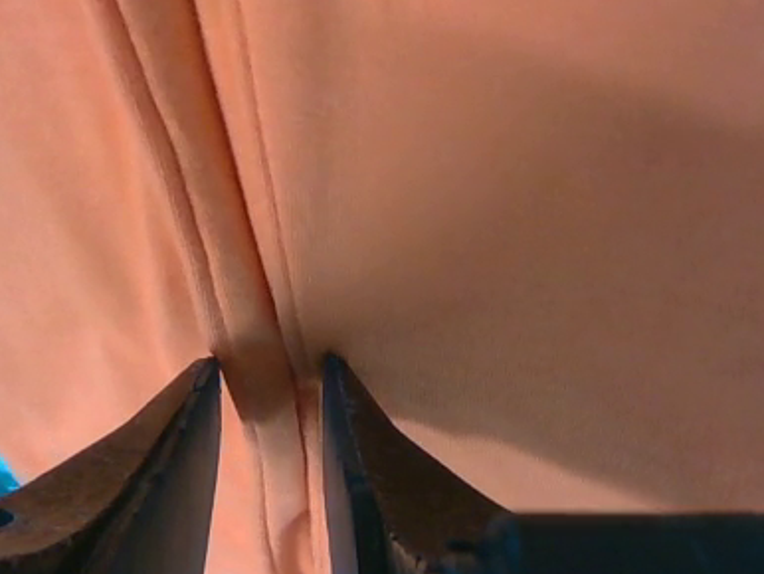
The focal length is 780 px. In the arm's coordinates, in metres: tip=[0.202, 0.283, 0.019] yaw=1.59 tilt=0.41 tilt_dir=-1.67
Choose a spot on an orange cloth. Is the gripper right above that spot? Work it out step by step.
Orange cloth: pixel (511, 105)
Spot straight below the gripper: (269, 375)
Gap right in the picture ≈ 0.032 m
Gap up in the picture ≈ 0.065 m
Picture right, in the arm's axes = (cos(yaw), sin(yaw)) = (cos(1.59), sin(1.59)) = (-0.019, 1.000)
Picture up, in the arm's axes = (-sin(yaw), cos(yaw)) = (-1.000, -0.019)
Move = gap right × picture right + gap up × picture up = 0.032 × (-0.019, 1.000) + 0.065 × (-1.000, -0.019) = (-0.066, 0.031) m
Target = tip + move = (0.202, 0.283) + (-0.066, 0.031) = (0.136, 0.314) m
Distance to move = √((-0.066)² + 0.031²) = 0.073 m
Lined up (within 0.02 m)? 0.073 ≥ 0.02, so no
